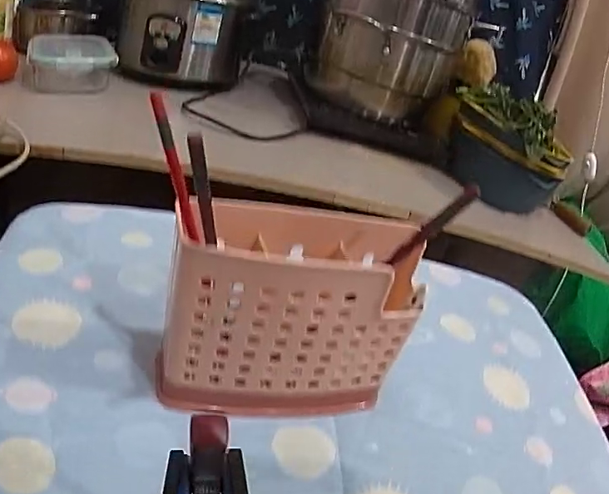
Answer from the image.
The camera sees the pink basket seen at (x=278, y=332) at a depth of 0.340 m.
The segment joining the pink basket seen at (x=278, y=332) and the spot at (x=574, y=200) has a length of 1.085 m.
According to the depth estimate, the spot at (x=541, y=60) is 1.122 m from the camera.
